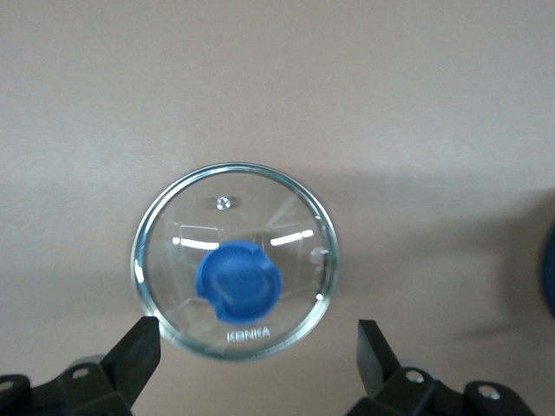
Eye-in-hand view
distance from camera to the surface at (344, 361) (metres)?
0.313 m
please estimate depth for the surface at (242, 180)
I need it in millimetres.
285 mm
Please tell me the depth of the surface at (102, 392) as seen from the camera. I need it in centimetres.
9.7 cm
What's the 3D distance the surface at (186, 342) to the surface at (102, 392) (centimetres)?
20.8 cm
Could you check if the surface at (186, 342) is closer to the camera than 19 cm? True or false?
false
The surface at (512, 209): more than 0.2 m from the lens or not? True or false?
true
